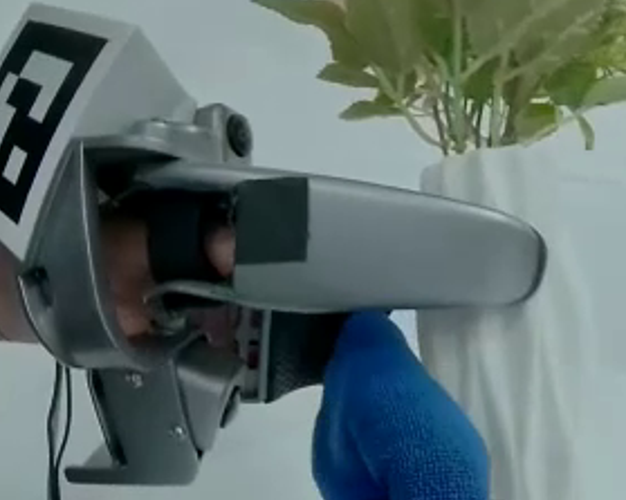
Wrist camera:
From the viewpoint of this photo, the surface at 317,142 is 480 millimetres away.
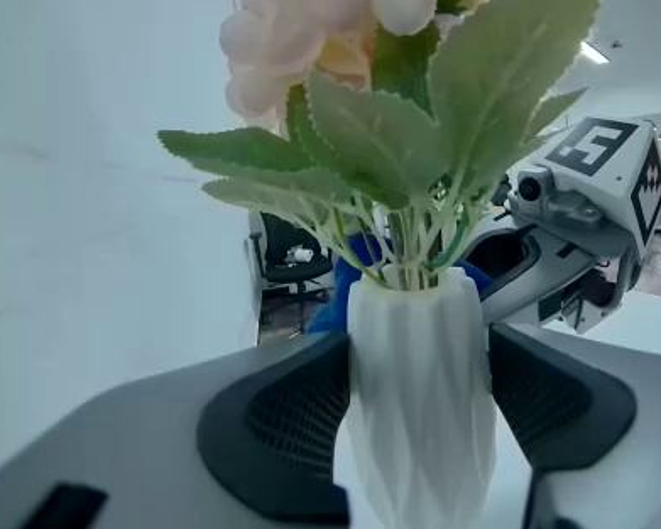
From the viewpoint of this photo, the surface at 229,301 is 1292 millimetres away.
